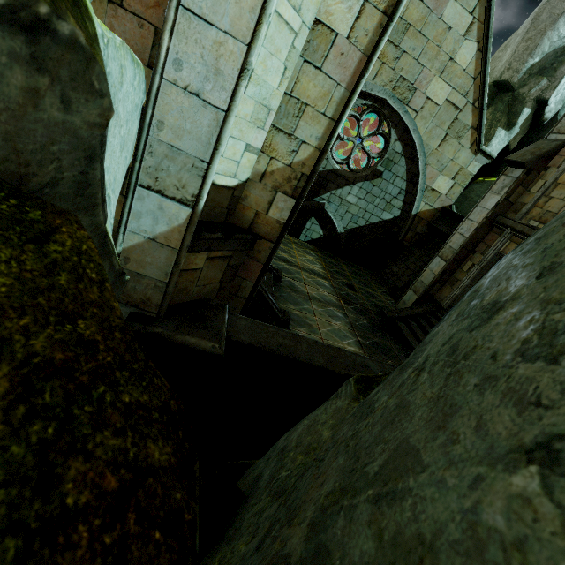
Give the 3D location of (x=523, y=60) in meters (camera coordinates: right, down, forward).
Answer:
(12.81, -11.78, 14.98)

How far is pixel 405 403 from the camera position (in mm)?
1008

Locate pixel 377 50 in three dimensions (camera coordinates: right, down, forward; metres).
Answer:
(1.23, -3.01, 3.66)

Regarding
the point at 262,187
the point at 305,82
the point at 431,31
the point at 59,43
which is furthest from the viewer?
the point at 431,31

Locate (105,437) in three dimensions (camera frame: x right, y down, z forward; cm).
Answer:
(-29, 25, 46)

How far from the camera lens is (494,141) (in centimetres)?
1670

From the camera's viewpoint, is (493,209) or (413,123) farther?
(413,123)

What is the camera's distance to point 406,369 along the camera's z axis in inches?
50.8

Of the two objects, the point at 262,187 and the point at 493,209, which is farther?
the point at 493,209

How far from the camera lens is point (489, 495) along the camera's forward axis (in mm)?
482

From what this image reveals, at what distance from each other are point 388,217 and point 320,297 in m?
6.99

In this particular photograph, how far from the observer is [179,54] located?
260 centimetres

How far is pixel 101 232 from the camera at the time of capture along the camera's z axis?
109 cm

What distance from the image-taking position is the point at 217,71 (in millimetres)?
2684

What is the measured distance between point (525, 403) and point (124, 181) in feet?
13.7

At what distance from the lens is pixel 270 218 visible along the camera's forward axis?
4.73 meters

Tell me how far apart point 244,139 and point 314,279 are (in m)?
7.32

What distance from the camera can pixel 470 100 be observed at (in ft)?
38.4

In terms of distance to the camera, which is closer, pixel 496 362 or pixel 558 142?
pixel 496 362

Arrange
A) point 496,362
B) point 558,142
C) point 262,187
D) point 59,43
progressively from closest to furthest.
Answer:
point 59,43 < point 496,362 < point 262,187 < point 558,142

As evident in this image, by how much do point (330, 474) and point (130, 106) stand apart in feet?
7.04

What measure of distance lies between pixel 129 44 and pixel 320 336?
6.63 metres

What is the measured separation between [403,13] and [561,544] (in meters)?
14.5
